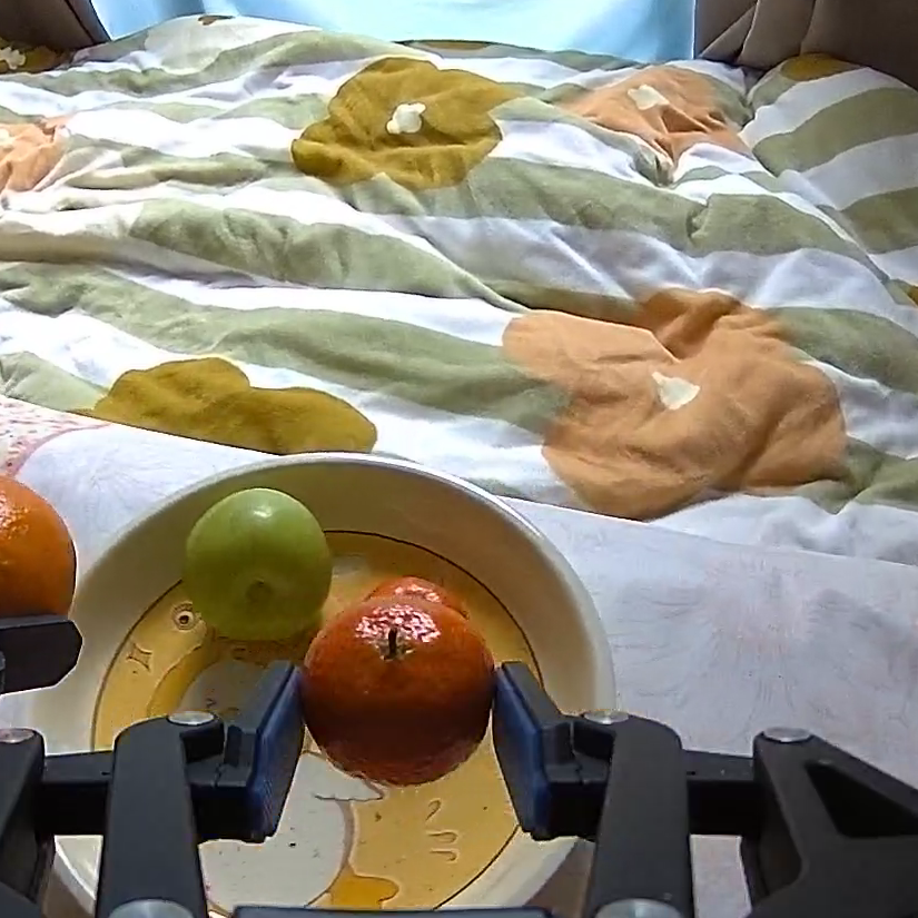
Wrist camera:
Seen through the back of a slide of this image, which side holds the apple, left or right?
right

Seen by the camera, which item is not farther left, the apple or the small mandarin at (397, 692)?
the small mandarin

